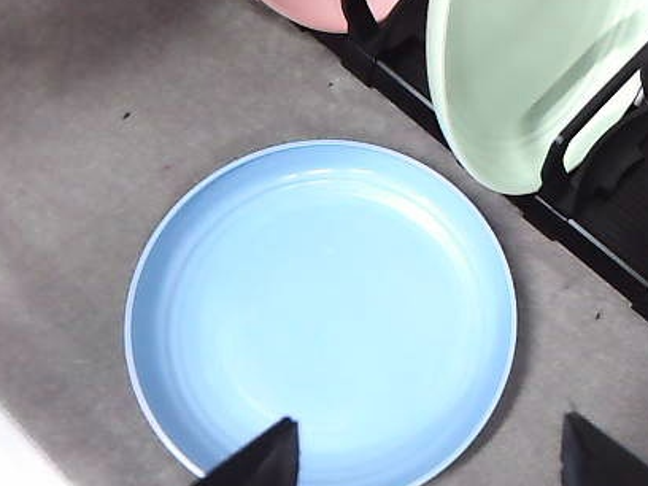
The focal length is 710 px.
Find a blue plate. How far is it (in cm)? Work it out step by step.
Location: (326, 286)
Edges: (143, 255), (501, 390)
Size in pixels = √((501 − 143)² + (390 − 255)²) = 383 px
Physical size ≈ 19.9 cm
Depth = focal length × physical size / size in pixels = 710 × 19.9 / 383 = 36.9 cm
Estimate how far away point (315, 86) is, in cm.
44.8
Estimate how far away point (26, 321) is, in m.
0.385
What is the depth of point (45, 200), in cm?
40.9
